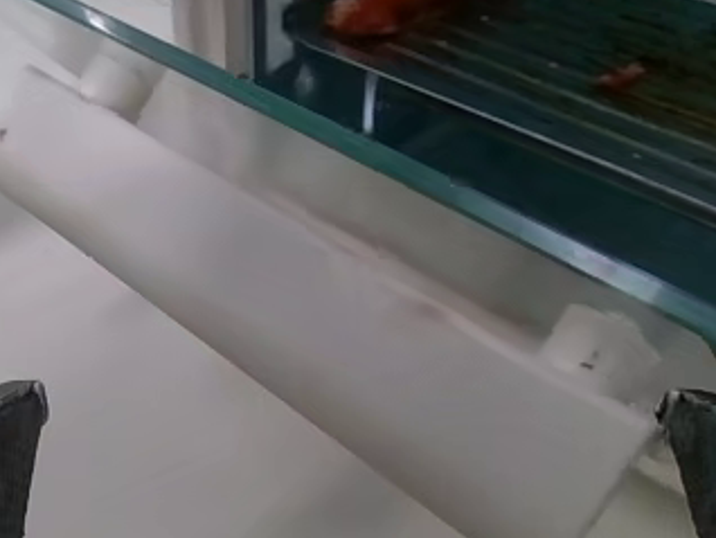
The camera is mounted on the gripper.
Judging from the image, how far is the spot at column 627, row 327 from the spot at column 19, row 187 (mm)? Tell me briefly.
Around 127 millimetres.

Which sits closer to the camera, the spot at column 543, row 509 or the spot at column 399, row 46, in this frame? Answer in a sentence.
Pretty sure it's the spot at column 543, row 509.

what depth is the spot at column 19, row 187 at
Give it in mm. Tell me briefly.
Around 184 millimetres.

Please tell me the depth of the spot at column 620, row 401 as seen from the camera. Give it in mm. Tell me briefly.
About 111 millimetres.

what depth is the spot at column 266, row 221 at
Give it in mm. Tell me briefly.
146 millimetres, roughly.

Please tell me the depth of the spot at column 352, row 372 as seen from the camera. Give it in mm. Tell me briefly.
Roughly 127 millimetres.

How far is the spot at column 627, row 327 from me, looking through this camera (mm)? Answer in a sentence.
Its depth is about 118 millimetres.

